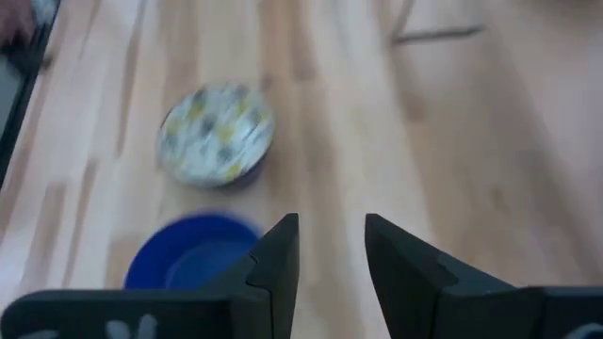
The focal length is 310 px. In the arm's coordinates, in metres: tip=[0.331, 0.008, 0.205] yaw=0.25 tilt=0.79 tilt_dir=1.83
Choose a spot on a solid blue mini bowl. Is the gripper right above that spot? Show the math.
Solid blue mini bowl: pixel (189, 252)
Going straight down, the gripper lands at: (316, 281)
Error right in the image: about -0.118 m
Error up in the image: about 0.021 m
Image right, in the arm's axes = (cos(yaw), sin(yaw)) = (cos(0.25), sin(0.25)) = (0.969, 0.247)
Image up, in the arm's axes = (-sin(yaw), cos(yaw)) = (-0.247, 0.969)
Move = error right * image right + error up * image up = -0.118 * (0.969, 0.247) + 0.021 * (-0.247, 0.969) = (-0.120, -0.009) m
Goal = tip + move = (0.331, 0.008) + (-0.120, -0.009) = (0.211, -0.001) m
Distance to move = sqrt((-0.120)^2 + (-0.009)^2) = 0.120 m
Lined up (within 0.02 m)? 0.120 >= 0.02, so no
